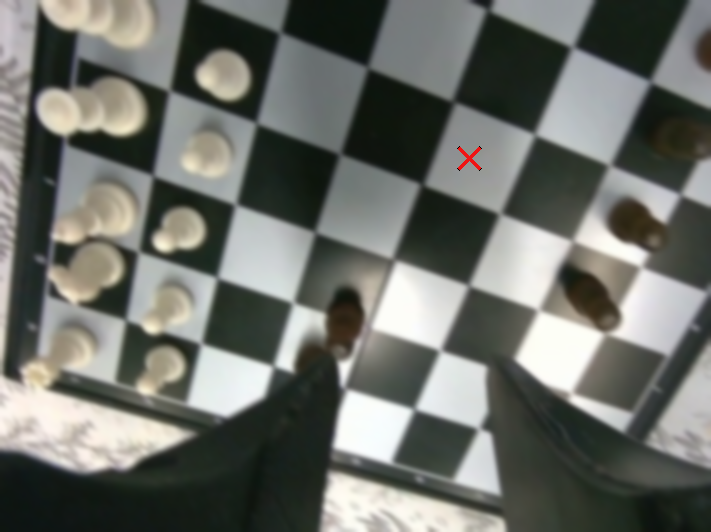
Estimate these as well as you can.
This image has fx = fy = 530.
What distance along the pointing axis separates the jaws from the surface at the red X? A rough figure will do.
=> 0.08 m
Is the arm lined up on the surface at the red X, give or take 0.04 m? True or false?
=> true
